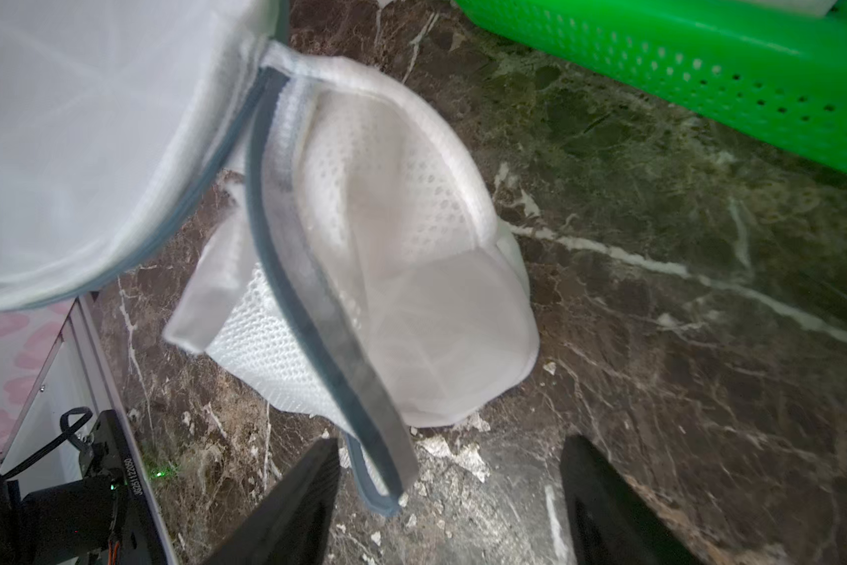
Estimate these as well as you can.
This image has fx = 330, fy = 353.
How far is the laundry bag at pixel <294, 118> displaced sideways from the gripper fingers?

left 1.6in

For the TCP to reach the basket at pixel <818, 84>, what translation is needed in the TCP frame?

right 3.8in, then up 3.5in, then forward 1.4in

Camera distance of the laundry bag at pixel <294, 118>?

about 3.5in

